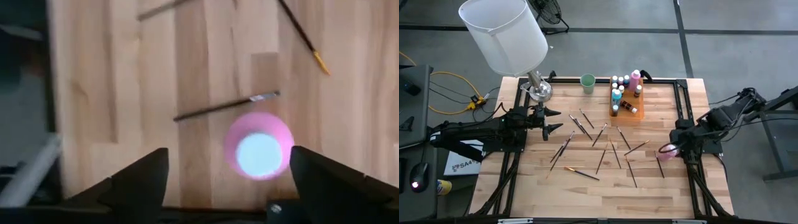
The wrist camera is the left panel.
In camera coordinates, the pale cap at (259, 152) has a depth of 13.7 cm.
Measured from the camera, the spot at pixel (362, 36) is 26.1 cm away.
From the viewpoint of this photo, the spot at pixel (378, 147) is 26.2 cm away.
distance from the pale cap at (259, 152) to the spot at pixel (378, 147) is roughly 21.6 cm
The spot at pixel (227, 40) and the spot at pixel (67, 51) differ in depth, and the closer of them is the spot at pixel (227, 40).
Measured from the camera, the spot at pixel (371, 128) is 26.3 cm away.
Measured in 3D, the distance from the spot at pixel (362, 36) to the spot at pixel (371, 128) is 10.8 cm.
